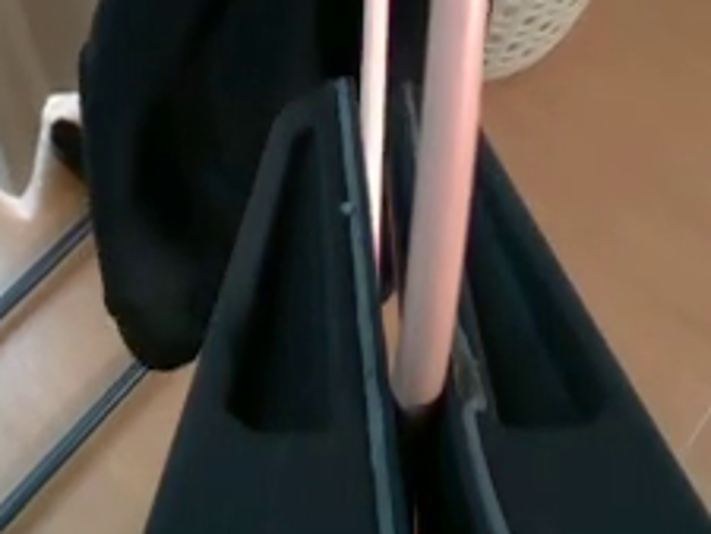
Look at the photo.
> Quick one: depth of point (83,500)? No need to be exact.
Around 109 centimetres.
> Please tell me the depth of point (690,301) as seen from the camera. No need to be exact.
Looks like 124 centimetres.
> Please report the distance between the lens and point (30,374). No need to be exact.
Maybe 113 centimetres.
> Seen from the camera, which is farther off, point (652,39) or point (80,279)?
Point (652,39) is further.
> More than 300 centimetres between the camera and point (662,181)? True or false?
False.
